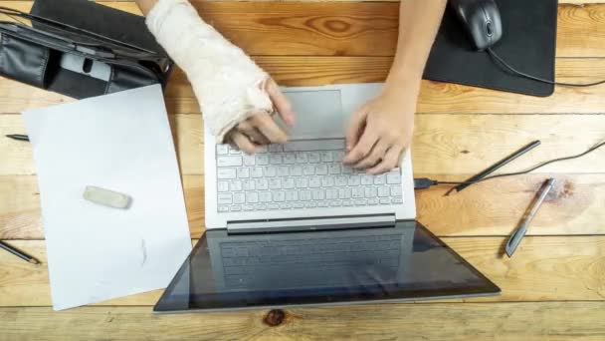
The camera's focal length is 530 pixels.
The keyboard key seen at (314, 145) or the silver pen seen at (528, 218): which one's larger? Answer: the silver pen
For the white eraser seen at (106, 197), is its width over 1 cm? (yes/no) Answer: yes
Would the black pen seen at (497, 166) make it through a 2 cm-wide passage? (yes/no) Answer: yes
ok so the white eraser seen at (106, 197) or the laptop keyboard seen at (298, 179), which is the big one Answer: the laptop keyboard
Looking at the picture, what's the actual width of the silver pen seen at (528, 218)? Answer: 0.9 cm
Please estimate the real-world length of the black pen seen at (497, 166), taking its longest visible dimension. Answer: 15.2 cm
